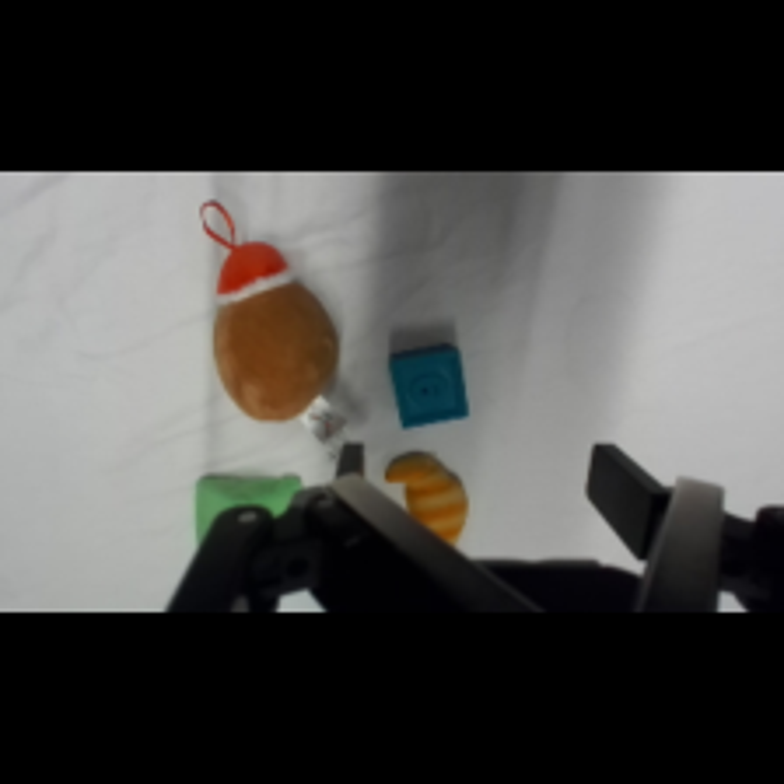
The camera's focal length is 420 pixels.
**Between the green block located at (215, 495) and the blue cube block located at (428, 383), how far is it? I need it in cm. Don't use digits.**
Twenty-two centimetres.

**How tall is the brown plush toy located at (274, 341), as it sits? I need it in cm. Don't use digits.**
Eight centimetres.

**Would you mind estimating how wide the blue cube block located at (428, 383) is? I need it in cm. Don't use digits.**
Five centimetres.

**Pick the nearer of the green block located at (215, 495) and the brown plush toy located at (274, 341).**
The brown plush toy.

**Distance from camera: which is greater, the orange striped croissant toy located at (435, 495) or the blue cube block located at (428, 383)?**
The orange striped croissant toy.

